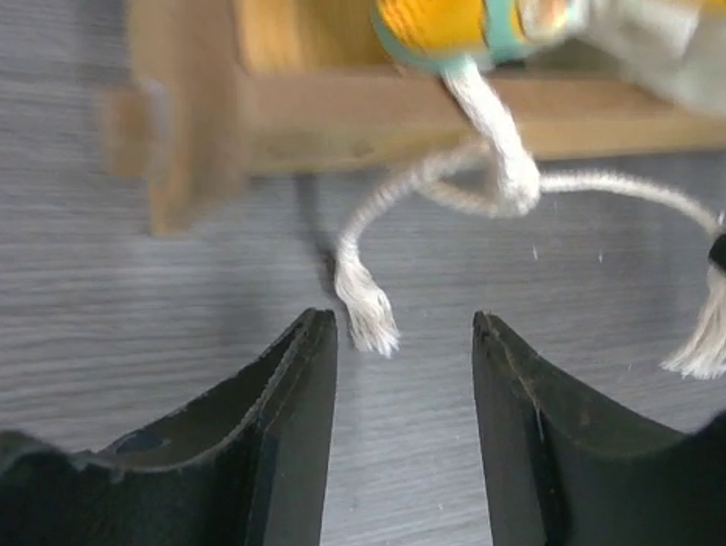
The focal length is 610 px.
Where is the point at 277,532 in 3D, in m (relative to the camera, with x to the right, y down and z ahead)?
(-0.011, 0.035, 0.085)

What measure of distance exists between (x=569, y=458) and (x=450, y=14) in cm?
6.5

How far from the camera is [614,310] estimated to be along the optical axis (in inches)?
9.95

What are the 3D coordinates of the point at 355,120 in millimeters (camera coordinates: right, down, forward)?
(-1, -26, 104)

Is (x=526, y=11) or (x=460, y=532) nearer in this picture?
(x=526, y=11)

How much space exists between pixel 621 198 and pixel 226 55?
21.3 cm

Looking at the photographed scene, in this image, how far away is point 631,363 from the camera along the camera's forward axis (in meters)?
0.26

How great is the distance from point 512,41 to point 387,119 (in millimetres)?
26

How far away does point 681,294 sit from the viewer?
267mm

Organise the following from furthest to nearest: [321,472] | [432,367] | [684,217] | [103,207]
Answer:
1. [684,217]
2. [432,367]
3. [103,207]
4. [321,472]

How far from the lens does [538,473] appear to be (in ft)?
0.24

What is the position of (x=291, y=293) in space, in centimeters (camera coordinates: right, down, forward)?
(-2.3, 0.6, 20.2)

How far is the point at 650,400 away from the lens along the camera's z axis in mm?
259

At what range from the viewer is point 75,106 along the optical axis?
18.0 cm

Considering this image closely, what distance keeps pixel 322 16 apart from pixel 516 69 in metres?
0.04

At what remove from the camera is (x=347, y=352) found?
209 mm

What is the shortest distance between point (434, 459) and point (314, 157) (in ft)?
0.45

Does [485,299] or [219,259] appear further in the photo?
[485,299]

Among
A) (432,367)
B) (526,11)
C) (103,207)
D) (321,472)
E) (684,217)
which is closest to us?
(526,11)

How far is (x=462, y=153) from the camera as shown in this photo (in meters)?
0.13

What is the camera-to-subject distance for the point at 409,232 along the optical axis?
0.22 metres

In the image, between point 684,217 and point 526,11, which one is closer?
point 526,11

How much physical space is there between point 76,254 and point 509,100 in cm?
13.0
